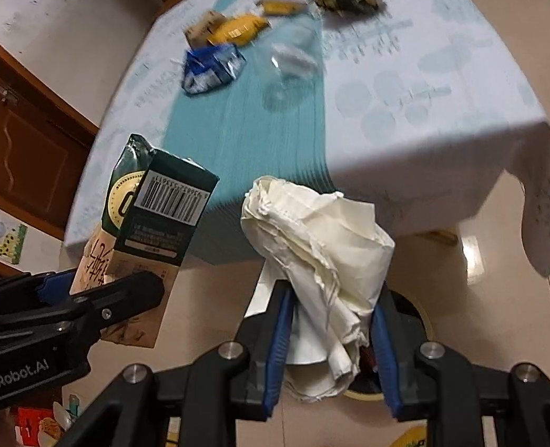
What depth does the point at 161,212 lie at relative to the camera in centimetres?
14.4

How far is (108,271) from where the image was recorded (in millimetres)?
147

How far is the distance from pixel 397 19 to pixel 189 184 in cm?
30.1

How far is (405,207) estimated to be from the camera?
0.286m

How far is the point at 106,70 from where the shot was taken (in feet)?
7.594

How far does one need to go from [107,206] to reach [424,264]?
2.627ft

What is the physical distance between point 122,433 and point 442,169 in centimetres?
26.2

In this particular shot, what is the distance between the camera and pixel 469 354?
0.641 m

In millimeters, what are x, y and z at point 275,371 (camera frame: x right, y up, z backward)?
(-1, -39, -79)

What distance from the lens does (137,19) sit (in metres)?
2.585

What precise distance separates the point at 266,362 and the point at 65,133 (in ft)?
8.702

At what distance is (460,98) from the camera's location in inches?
8.42

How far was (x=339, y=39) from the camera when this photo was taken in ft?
1.025

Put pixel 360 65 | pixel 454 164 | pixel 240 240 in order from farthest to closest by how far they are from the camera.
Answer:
pixel 240 240 > pixel 360 65 > pixel 454 164

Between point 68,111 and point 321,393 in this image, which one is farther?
point 68,111

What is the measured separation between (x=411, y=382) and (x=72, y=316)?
4.67 inches

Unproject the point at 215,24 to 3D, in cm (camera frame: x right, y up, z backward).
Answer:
(-10.1, 29.5, -41.4)

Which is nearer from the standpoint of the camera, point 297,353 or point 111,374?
point 297,353

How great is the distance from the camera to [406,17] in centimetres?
27.8

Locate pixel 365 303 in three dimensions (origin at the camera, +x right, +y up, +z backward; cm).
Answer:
(2.9, -2.6, -10.0)

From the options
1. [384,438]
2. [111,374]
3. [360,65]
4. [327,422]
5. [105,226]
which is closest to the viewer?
[105,226]

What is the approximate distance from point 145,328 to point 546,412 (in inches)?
6.85

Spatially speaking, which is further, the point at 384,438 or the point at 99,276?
the point at 384,438
